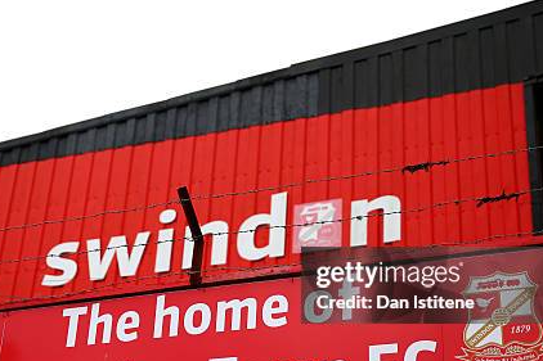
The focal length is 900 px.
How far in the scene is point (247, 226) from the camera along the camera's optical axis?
42.6 feet

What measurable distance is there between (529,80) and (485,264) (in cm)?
684

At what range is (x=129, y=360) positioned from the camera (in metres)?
6.65

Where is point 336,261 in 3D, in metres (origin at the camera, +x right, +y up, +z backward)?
(0.45, -0.57, -6.29)

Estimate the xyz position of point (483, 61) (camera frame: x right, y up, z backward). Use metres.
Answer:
(2.92, 1.65, -12.60)

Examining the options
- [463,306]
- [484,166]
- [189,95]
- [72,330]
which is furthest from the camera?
[189,95]

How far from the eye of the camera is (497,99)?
12182 mm

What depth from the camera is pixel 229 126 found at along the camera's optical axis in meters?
14.1

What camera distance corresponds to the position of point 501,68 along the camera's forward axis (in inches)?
487

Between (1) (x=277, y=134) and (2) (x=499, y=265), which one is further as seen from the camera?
(1) (x=277, y=134)

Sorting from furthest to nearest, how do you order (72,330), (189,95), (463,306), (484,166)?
(189,95) > (484,166) > (72,330) > (463,306)

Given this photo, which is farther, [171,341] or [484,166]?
[484,166]

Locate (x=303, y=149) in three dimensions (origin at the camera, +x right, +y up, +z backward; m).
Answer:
(0.46, 0.45, -13.24)

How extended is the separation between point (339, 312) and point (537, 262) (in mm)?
1343

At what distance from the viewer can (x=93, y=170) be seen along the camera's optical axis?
48.9ft

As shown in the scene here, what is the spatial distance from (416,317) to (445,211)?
6095 millimetres

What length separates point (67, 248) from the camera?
1420cm

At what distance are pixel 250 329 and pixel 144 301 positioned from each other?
988 mm

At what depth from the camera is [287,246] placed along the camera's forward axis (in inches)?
497

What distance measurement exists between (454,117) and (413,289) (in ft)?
22.3

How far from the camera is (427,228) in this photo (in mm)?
11846

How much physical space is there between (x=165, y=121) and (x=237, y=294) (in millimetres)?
8660

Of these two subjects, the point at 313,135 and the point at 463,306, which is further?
the point at 313,135
